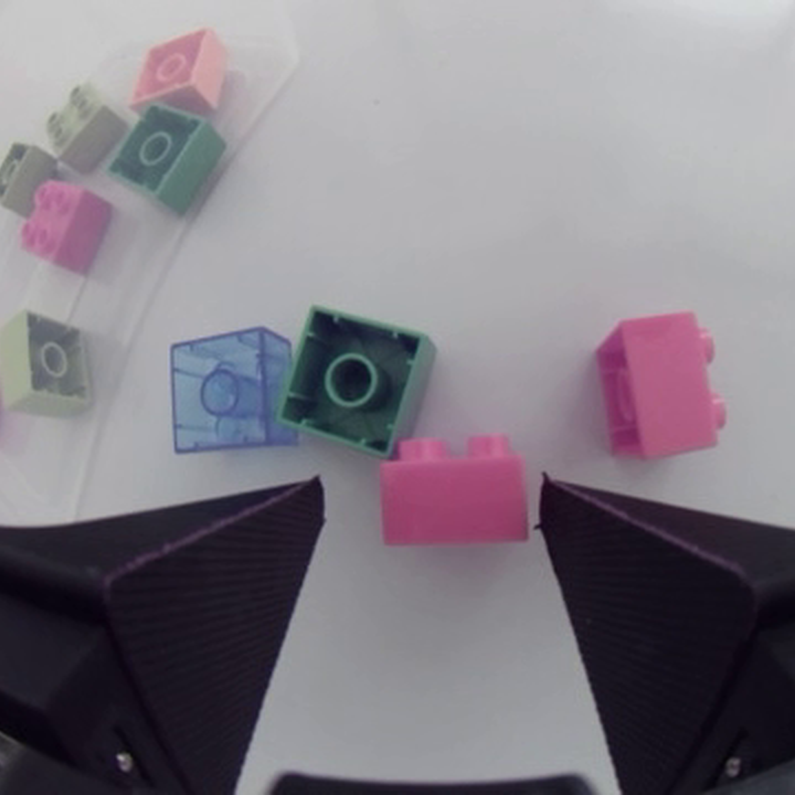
**The container at pixel 160,283 or the green brick at pixel 356,383, farther from camera? Format: JSON**
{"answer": "container"}

**So how far away from us is the translucent blue brick at pixel 232,391 in this picture? (in cm) Format: JSON**
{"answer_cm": 12.6}

**What's the grasp width for the pink brick at pixel 462,473? (in cm) Format: JSON**
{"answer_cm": 1.9}

**How far into the scene is the pink brick at pixel 462,473, counting from the camera? (in cm) Format: JSON**
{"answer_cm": 10.5}

**Need to know how long the pink brick at pixel 462,473 is before moving on. (in cm) Format: JSON**
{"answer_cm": 3.1}

